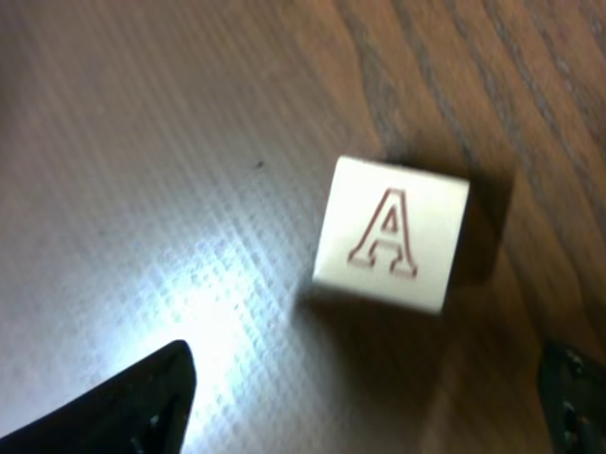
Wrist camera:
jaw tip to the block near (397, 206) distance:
4cm
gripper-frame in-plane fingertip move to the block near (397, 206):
1cm right; 4cm up
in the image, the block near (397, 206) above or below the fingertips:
above
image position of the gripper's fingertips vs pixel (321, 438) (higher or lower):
higher
